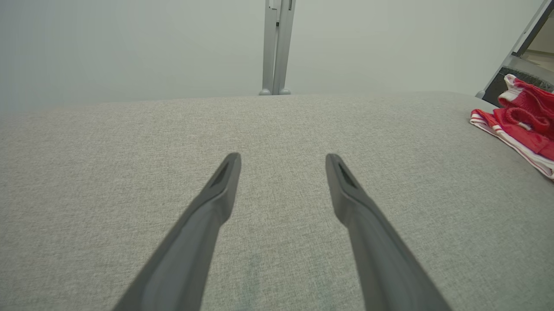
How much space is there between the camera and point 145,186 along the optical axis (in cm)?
20.2

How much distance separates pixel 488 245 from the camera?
0.190 metres

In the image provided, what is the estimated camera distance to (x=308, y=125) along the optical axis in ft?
1.009

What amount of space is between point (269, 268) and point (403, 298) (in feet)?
0.419

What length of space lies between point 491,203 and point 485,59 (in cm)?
95.2

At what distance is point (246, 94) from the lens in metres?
0.690

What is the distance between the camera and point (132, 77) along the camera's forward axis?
57.9cm

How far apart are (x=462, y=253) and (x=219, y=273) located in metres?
0.212

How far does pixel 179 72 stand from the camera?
1.965ft

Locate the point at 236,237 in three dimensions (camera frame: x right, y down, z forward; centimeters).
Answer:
(-3.3, 7.4, 17.3)

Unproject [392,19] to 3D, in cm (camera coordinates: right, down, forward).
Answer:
(35.7, -39.7, 63.6)

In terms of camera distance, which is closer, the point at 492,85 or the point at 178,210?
the point at 178,210

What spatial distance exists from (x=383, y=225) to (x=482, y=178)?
0.976ft

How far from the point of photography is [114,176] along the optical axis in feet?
0.683

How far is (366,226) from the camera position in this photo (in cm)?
6.7

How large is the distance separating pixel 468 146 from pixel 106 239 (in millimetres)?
459

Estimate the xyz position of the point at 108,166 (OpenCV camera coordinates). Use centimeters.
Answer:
(-17.7, 1.9, 21.7)

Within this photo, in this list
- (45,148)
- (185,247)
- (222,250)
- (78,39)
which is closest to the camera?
(185,247)

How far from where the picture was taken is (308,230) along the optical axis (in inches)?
7.20

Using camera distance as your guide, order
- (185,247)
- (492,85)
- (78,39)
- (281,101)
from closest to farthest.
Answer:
(185,247)
(281,101)
(78,39)
(492,85)

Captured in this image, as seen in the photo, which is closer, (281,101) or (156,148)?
(156,148)

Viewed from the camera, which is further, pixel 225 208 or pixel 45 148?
pixel 45 148

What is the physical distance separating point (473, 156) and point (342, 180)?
32.7cm
